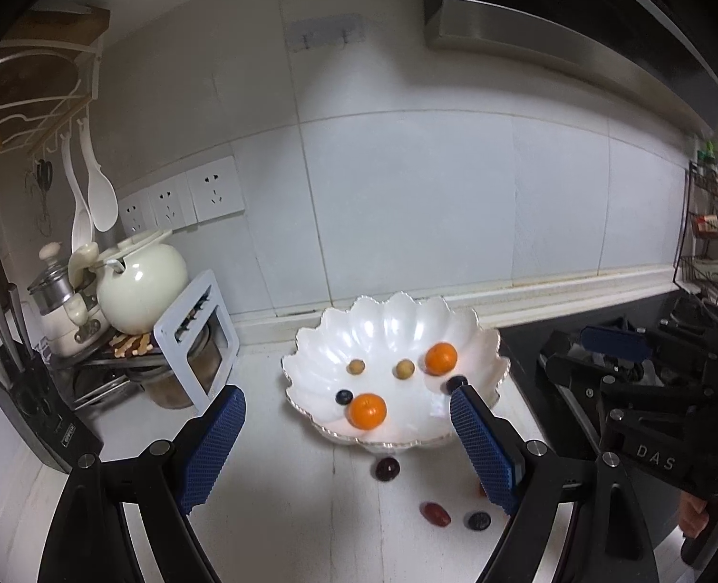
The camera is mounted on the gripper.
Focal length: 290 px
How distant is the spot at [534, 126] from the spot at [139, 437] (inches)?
As the crow flies, the spot at [139, 437] to the spot at [534, 126] is 32.2 in.
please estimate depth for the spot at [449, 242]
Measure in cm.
The range from the camera to the spot at [449, 242] is 46.4 cm.
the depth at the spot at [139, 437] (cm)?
The distance between the lens and the spot at [139, 437] is 32.1 cm.
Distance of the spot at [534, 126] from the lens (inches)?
The spot at [534, 126] sits 14.5 in from the camera.
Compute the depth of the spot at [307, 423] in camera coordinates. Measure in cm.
From the viewpoint of this photo, the spot at [307, 423] is 35.1 cm away.
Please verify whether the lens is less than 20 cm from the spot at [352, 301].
No.
